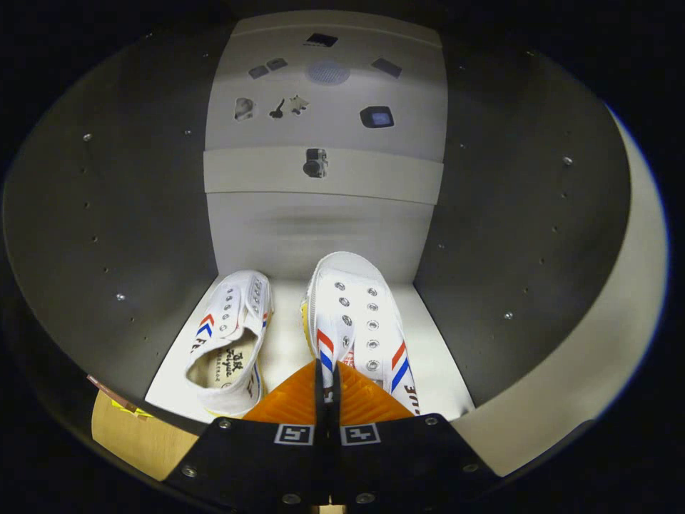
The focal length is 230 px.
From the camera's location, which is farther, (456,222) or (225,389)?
(456,222)

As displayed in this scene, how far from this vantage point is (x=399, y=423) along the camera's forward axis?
0.063 meters

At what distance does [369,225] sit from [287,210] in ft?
0.382

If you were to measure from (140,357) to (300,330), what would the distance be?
188 millimetres

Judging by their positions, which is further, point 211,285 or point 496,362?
point 211,285

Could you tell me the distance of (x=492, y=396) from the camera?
0.142 metres

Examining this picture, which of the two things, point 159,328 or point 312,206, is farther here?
point 312,206

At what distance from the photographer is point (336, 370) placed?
0.400ft

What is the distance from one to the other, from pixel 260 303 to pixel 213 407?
0.134 m

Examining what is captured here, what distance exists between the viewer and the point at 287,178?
0.950 feet

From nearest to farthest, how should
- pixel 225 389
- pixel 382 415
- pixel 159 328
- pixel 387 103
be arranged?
1. pixel 382 415
2. pixel 225 389
3. pixel 159 328
4. pixel 387 103

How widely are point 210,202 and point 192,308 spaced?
0.570 ft

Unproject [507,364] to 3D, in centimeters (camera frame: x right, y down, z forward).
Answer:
(14.3, 10.1, 14.1)

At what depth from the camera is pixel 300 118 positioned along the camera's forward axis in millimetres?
255

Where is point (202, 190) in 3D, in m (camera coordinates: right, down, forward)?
(-0.194, -0.110, 0.274)

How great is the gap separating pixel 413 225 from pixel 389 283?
11.7 centimetres

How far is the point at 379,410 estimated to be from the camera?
0.266ft

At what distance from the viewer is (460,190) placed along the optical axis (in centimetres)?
24.5

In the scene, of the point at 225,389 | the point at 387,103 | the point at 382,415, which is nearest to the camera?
the point at 382,415

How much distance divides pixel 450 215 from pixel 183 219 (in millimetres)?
334

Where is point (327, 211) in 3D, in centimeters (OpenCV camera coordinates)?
(-2.0, -7.2, 31.6)

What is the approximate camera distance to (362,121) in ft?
0.862

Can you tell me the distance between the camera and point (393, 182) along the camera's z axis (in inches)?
11.77
